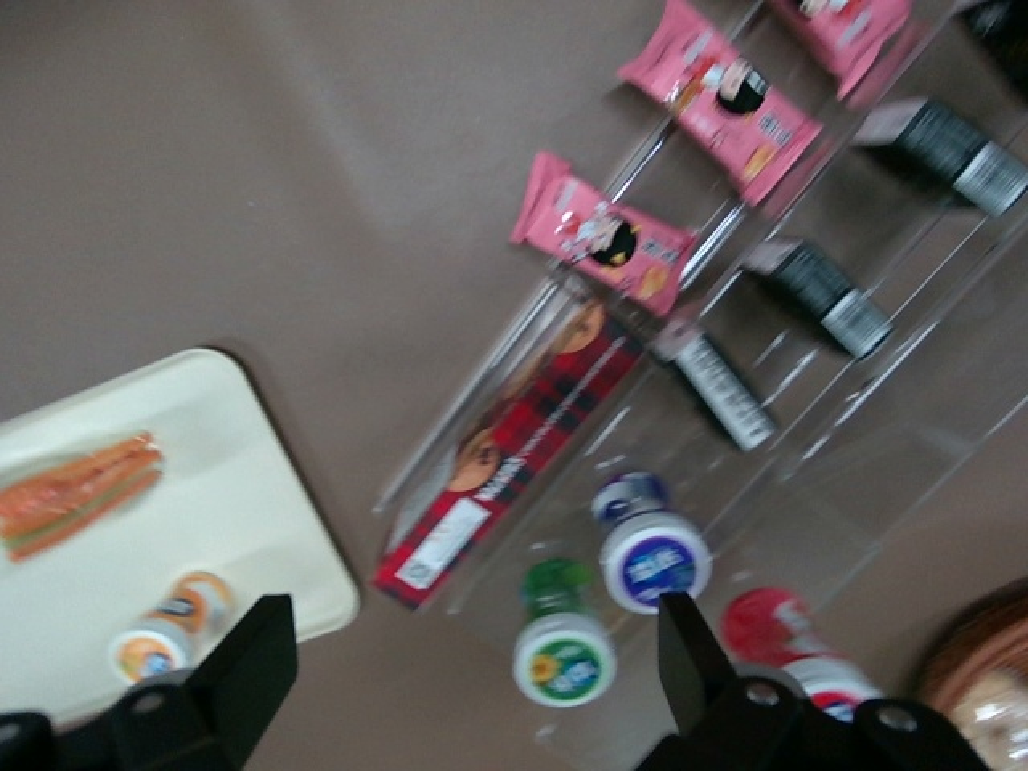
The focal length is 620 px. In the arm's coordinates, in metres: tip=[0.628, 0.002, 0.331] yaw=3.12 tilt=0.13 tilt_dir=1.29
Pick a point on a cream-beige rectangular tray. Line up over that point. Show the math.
Cream-beige rectangular tray: pixel (230, 513)
Going straight down, the gripper lands at: (523, 348)
Offset right in the image ~ -0.249 m
Offset up in the image ~ -0.136 m
Image right, in the arm's axes = (cos(yaw), sin(yaw)) = (cos(3.12), sin(3.12)) = (-1.000, 0.022)
Image up, in the arm's axes = (-sin(yaw), cos(yaw)) = (-0.022, -1.000)
Move = offset right * image right + offset up * image up = -0.249 * (-1.000, 0.022) + (-0.136) * (-0.022, -1.000) = (0.252, 0.131) m
Target = tip + move = (0.628, 0.002) + (0.252, 0.131) = (0.880, 0.133) m
Distance to move = sqrt(0.252**2 + 0.131**2) = 0.284 m
Already lined up (within 0.02 m)? 0.284 >= 0.02, so no
